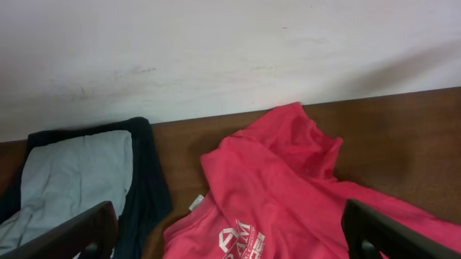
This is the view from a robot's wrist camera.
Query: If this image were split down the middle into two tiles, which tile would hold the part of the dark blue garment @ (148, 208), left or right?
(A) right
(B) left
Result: (B) left
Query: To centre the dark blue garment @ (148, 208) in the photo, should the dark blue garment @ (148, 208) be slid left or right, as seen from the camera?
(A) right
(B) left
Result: (A) right
